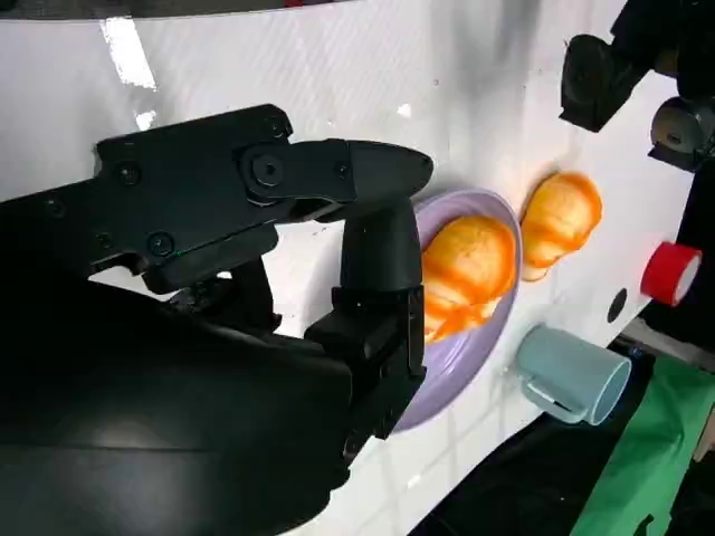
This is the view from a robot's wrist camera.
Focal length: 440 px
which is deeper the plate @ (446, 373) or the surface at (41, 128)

The plate @ (446, 373) sits farther back.

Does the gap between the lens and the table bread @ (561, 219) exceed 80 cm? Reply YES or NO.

NO

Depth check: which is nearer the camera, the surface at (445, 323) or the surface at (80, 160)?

The surface at (80, 160) is the nearer one.

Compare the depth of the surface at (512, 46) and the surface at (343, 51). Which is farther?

The surface at (512, 46), I'd say.

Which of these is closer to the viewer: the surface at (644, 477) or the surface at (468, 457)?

Should be the surface at (468, 457).

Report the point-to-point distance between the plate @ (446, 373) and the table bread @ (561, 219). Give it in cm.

I'd say 16.6 cm.

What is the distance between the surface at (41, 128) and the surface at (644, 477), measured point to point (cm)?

Estimated: 111.0 cm.

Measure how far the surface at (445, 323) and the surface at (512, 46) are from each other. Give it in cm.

About 20.1 cm apart.

